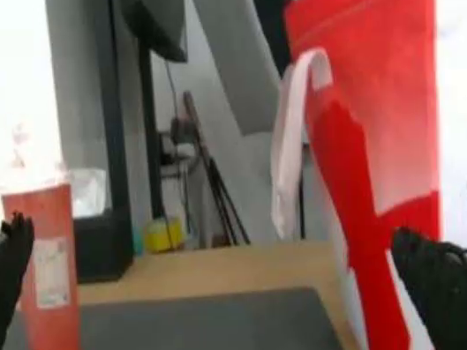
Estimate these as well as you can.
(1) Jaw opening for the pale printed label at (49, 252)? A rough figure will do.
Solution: Roughly 4 cm
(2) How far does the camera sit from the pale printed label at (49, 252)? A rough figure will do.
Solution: Roughly 48 cm
